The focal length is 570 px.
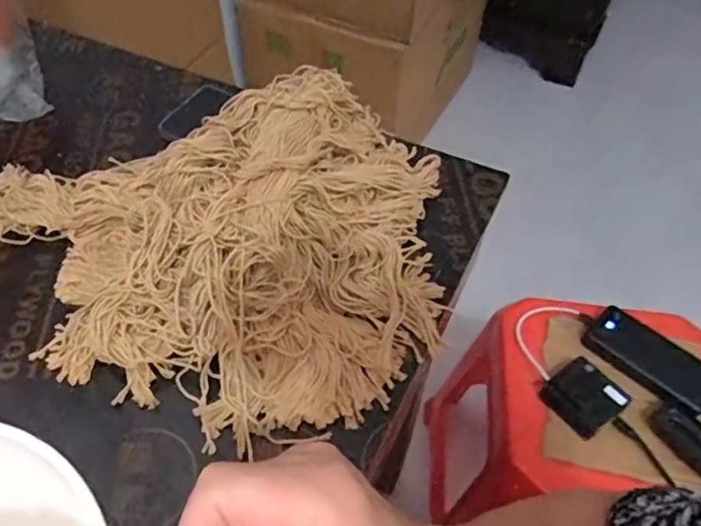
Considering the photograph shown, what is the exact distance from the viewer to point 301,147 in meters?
0.426

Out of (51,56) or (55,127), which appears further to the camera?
(51,56)

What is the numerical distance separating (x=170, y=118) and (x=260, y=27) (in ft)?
3.480

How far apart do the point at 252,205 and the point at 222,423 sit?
14.7cm

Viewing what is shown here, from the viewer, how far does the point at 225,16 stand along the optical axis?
1474mm

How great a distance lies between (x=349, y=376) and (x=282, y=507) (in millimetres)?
183

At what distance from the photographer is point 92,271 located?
40.9 centimetres

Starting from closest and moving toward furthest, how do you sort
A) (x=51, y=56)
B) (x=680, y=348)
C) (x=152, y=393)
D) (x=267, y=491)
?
(x=267, y=491)
(x=152, y=393)
(x=51, y=56)
(x=680, y=348)

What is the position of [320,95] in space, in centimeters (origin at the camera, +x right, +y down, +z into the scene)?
(-2.4, -13.3, 45.0)

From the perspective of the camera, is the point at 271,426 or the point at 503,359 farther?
the point at 503,359

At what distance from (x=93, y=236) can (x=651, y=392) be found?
2.235 ft

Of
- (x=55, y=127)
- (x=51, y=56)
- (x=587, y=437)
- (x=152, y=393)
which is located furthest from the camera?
(x=587, y=437)

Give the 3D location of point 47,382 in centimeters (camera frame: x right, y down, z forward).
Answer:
(-20.6, 8.1, 36.9)

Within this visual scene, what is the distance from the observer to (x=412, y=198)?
45.6 centimetres

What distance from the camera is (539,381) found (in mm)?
758

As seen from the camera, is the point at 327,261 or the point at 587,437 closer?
the point at 327,261

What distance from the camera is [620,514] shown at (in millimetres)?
332

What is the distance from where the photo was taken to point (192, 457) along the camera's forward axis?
34.5cm

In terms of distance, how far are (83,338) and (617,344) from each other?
66.8 cm

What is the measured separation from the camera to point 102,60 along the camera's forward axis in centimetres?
60.3

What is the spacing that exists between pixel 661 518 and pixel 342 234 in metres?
0.248

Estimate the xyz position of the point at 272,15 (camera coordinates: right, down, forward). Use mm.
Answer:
(-199, -625, 1419)

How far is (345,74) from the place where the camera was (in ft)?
5.140
